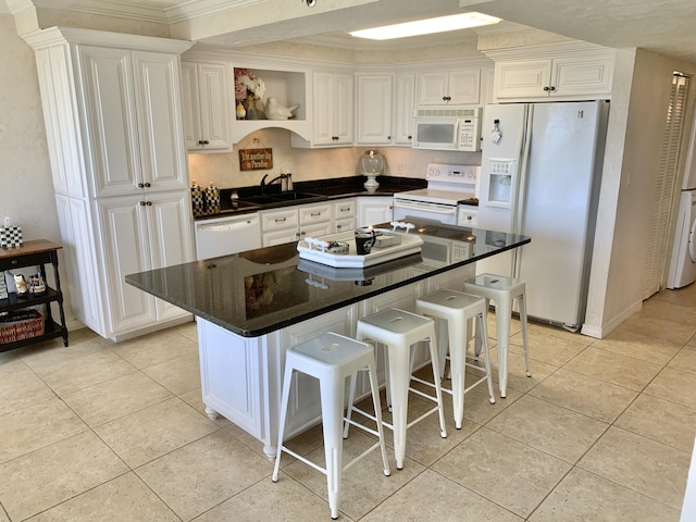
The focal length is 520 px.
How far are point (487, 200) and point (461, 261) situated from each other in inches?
68.0

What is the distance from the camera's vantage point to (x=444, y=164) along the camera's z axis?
5.51 m

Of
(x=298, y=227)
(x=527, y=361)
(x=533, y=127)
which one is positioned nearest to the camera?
(x=527, y=361)

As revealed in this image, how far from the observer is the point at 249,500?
2326 millimetres

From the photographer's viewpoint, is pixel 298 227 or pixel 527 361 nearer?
pixel 527 361

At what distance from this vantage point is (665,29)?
2953mm

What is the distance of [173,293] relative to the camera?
231 cm

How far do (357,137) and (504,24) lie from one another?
2.02 m

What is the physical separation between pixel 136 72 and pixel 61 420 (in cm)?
234

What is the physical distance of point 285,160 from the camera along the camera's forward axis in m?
5.43

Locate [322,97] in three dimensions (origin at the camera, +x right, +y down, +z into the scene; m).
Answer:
(-0.26, -1.64, 5.22)

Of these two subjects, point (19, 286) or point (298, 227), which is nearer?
point (19, 286)

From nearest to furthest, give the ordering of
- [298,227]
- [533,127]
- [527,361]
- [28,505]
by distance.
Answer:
[28,505], [527,361], [533,127], [298,227]

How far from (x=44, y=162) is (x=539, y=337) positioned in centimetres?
404

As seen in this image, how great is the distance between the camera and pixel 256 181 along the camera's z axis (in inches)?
205

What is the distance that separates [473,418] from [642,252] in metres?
2.61

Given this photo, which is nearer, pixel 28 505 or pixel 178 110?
pixel 28 505

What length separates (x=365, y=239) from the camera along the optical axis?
111 inches

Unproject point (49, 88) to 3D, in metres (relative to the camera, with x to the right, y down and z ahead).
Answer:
(-2.08, -1.20, 3.64)

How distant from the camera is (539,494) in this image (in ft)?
7.76

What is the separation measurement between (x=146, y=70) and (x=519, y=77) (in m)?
2.85

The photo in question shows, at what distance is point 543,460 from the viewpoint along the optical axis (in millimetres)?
2607

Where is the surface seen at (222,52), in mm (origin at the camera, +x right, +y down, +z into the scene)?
(-1044, -1730, 4336)
